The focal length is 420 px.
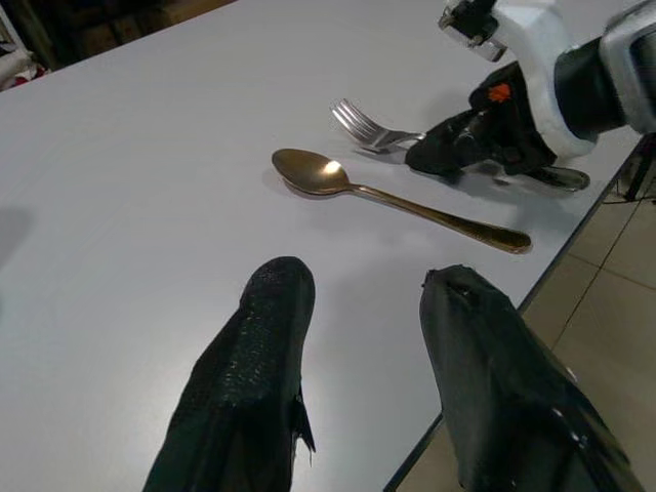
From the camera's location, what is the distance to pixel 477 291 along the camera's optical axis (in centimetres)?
7.9

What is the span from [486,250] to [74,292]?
0.262 m

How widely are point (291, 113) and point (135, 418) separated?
0.287 meters

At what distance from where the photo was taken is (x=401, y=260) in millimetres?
252

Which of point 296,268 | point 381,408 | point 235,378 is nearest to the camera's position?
point 235,378

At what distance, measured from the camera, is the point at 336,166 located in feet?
0.999

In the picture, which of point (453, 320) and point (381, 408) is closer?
point (453, 320)

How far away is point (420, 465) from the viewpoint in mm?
179

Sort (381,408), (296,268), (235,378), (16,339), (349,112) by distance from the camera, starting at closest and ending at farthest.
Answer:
1. (235,378)
2. (296,268)
3. (381,408)
4. (16,339)
5. (349,112)

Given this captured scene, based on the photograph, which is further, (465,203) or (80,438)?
(465,203)

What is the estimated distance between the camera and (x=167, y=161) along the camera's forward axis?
364 millimetres

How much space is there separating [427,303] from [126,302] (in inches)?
8.61

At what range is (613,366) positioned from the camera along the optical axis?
0.859m

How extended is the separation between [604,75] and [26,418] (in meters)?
0.334

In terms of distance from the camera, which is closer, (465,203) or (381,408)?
(381,408)

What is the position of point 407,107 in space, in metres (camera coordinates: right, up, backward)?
(0.065, 0.124, -0.370)

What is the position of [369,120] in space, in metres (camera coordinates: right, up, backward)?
(0.030, 0.107, -0.353)

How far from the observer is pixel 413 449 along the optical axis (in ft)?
0.593

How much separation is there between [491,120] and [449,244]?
79mm

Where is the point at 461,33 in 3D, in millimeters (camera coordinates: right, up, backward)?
(72, 120, -233)

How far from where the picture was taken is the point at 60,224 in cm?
32.4

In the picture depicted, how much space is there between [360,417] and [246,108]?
0.324 m

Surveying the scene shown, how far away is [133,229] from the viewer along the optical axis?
0.306 m
